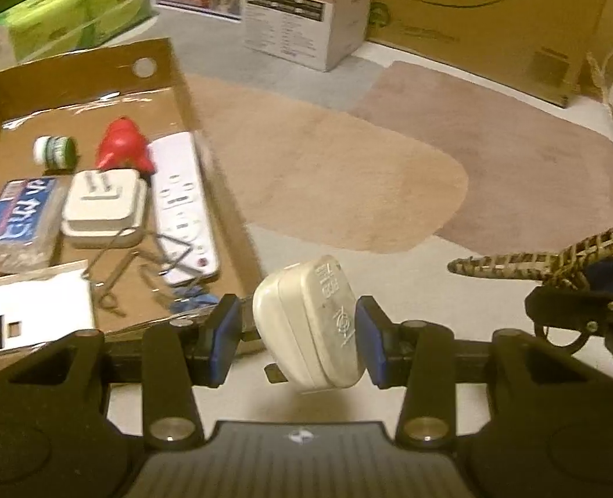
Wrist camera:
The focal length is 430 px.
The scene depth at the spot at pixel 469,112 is forty-nine centimetres.
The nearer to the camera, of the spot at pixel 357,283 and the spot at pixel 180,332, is the spot at pixel 180,332.
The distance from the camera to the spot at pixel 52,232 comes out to twenty-eight centimetres.
